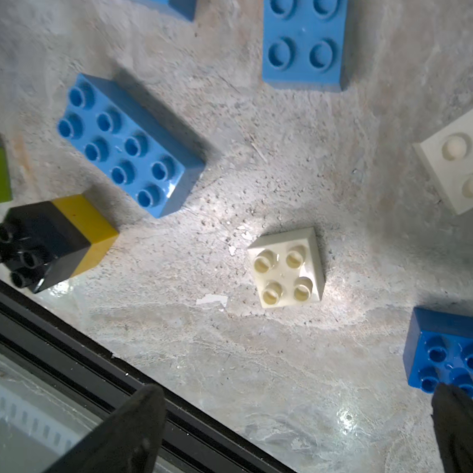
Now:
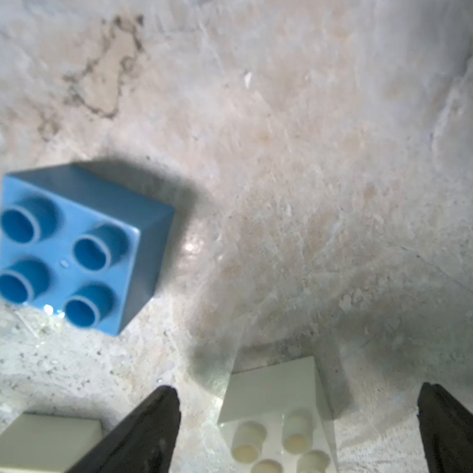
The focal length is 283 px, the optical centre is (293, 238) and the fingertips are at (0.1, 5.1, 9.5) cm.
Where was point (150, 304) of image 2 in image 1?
[340, 98]
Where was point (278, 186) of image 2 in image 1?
out of view
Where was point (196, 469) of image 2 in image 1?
[395, 261]
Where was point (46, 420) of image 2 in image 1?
[278, 235]
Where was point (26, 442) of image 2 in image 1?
[273, 239]
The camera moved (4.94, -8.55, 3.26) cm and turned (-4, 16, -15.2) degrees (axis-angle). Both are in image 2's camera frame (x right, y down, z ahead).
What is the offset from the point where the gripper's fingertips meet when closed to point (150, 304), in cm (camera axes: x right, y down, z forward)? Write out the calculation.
Same point in image 1: (340, 98)
Lens distortion: small
With the camera's turn undone = (340, 98) rotated by (4, -16, 15.2) degrees = (300, 84)
Shift in y = 84 - 304 = -220 px
Pixels from centre = 84 - 238 = -154 px
Depth = (focal length * move down - pixels from centre * move ahead) / shift = (283 * (-8.55) - (-154) * 3.26) / (-220) = (-2419.65 - (-502.04)) / (-220) = -1917.61 / (-220) = 8.7 cm
Right of the camera = (x - centre x) * depth / focal length = (150 - 293) * 8.7 / 283 = -4.4 cm
Down from the camera = (y - centre y) * depth / focal length = (304 - 238) * 8.7 / 283 = 2.0 cm
Offset = (right, down, depth) - fingertips = (-4.4, 2.0, 8.7) - (0.1, 5.1, 9.5) = (-4.5, -3.1, -0.8) cm
Would the fingertips close on that exact spot? no
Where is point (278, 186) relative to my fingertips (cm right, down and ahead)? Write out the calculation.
Same point in image 1: out of view, so can't triangulate
Estimated depth: about 8.0 cm
Right of the camera = (x - centre x) * depth / focal length = (278 - 293) * 8.0 / 283 = -0.4 cm
Down from the camera = (y - centre y) * depth / focal length = (186 - 238) * 8.0 / 283 = -1.5 cm
Offset = (right, down, depth) - fingertips = (-0.4, -1.5, 8.0) - (0.1, 5.1, 9.5) = (-0.5, -6.6, -1.5) cm
Would the fingertips close on that exact spot? no
